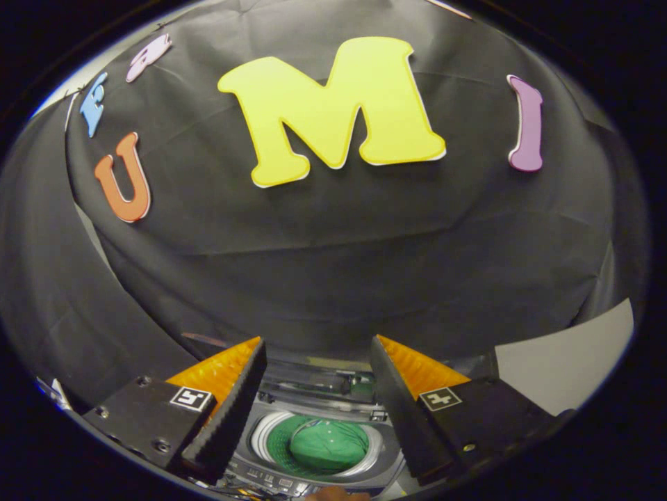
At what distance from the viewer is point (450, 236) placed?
0.44 m

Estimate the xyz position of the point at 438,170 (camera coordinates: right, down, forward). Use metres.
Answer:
(0.194, -0.168, 0.352)

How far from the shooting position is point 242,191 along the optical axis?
1.369ft

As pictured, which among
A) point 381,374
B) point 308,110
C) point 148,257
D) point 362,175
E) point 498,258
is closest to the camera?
point 381,374

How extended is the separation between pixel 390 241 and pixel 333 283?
0.19 m

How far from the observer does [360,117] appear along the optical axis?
0.998 feet

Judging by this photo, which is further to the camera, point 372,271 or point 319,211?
point 372,271

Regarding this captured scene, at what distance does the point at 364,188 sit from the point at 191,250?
1.632 ft

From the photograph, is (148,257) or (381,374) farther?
(148,257)

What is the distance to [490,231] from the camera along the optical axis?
0.42 metres

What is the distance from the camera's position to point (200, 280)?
2.035 feet

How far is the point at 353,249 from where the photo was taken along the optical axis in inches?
19.06

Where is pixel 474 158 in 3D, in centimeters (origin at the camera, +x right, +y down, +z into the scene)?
(26.9, -19.9, 32.4)

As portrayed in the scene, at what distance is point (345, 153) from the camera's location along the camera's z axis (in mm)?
347

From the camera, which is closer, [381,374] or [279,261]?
[381,374]

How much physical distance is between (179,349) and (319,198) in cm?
109.0

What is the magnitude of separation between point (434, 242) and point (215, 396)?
48.3 centimetres

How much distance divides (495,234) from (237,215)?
23.43 inches

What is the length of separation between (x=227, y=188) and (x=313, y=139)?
0.705ft

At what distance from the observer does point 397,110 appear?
28.8 centimetres

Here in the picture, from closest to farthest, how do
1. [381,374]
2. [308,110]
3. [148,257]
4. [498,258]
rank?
[381,374] < [308,110] < [498,258] < [148,257]

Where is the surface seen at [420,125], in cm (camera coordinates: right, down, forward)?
(14.9, -24.1, 30.0)

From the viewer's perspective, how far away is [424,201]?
39.5 centimetres
